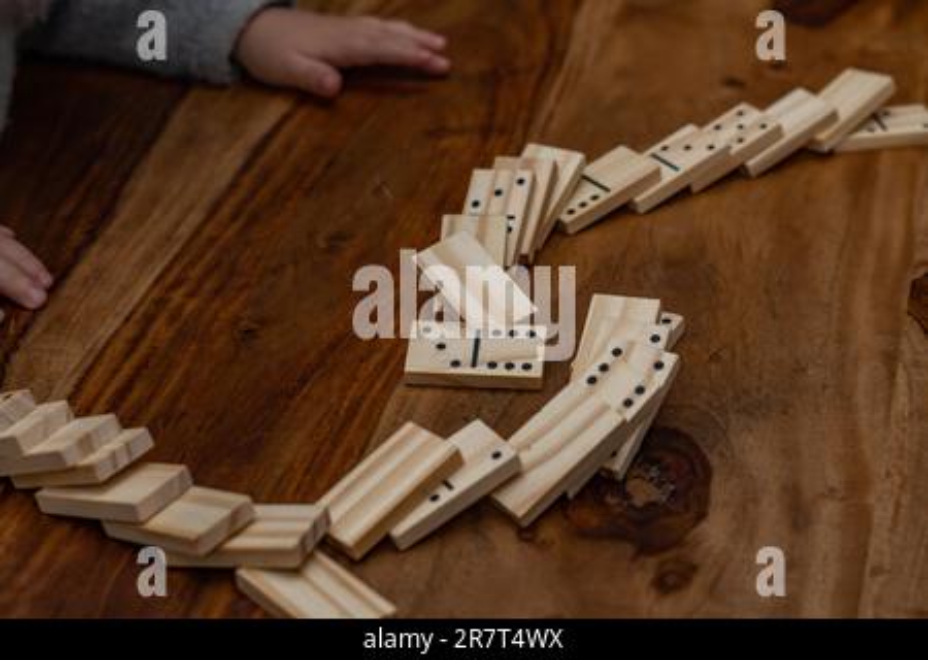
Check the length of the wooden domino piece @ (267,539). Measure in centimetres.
5.0
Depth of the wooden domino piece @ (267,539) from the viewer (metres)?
0.625
